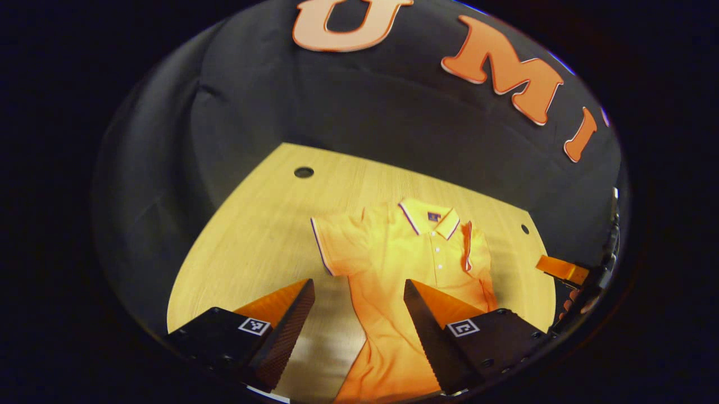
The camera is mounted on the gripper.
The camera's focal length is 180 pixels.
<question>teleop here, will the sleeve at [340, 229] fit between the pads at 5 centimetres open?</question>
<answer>No.</answer>
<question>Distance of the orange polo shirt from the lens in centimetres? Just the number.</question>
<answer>35.8</answer>
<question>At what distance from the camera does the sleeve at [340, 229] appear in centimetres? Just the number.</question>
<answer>37.0</answer>
